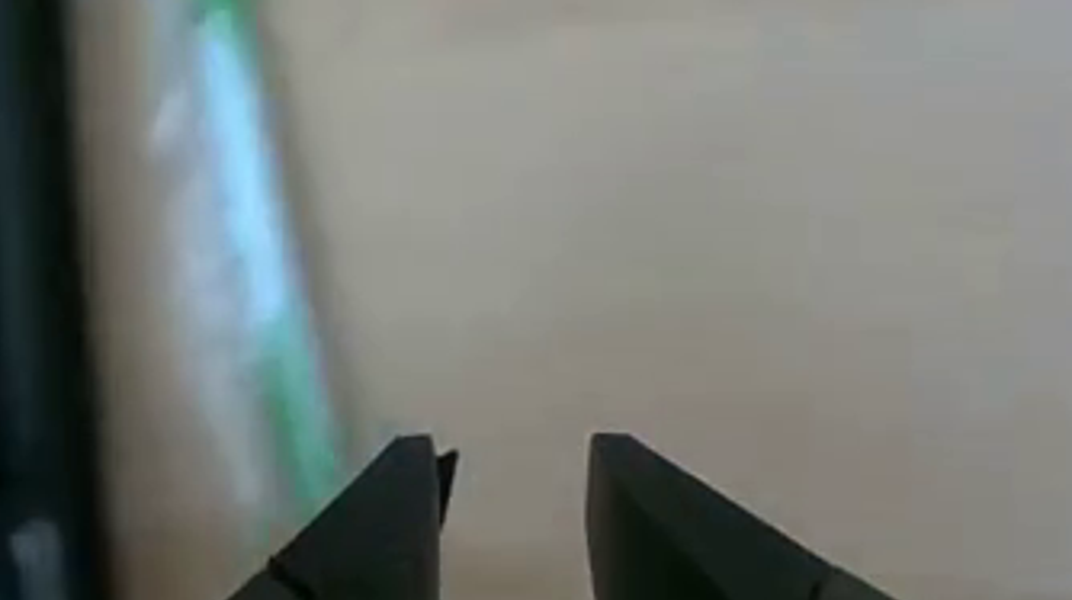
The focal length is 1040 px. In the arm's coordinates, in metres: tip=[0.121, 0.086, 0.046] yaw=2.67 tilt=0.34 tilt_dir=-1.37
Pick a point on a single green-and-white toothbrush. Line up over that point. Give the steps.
Single green-and-white toothbrush: at (242, 229)
Going straight down, the gripper lands at: (550, 375)
Gap right in the image ≈ -0.051 m
Gap up in the image ≈ 0.023 m
Image right, in the arm's axes = (cos(yaw), sin(yaw)) = (cos(2.67), sin(2.67)) = (-0.891, 0.454)
Image up, in the arm's axes = (-sin(yaw), cos(yaw)) = (-0.454, -0.891)
Move = gap right × image right + gap up × image up = -0.051 × (-0.891, 0.454) + 0.023 × (-0.454, -0.891) = (0.035, -0.044) m
Target = tip + move = (0.121, 0.086) + (0.035, -0.044) = (0.156, 0.042) m
Distance to move = √(0.035² + (-0.044)²) = 0.056 m
Lined up before moving (within 0.02 m)? 0.056 ≥ 0.02, so no
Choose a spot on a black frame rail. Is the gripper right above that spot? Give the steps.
Black frame rail: at (1, 184)
Going straight down, the gripper lands at: (550, 375)
Gap right in the image ≈ -0.090 m
Gap up in the image ≈ 0.031 m
Image right, in the arm's axes = (cos(yaw), sin(yaw)) = (cos(2.67), sin(2.67)) = (-0.891, 0.454)
Image up, in the arm's axes = (-sin(yaw), cos(yaw)) = (-0.454, -0.891)
Move = gap right × image right + gap up × image up = -0.090 × (-0.891, 0.454) + 0.031 × (-0.454, -0.891) = (0.066, -0.068) m
Target = tip + move = (0.121, 0.086) + (0.066, -0.068) = (0.187, 0.018) m
Distance to move = √(0.066² + (-0.068)²) = 0.095 m
Lined up (within 0.02 m)? 0.095 ≥ 0.02, so no
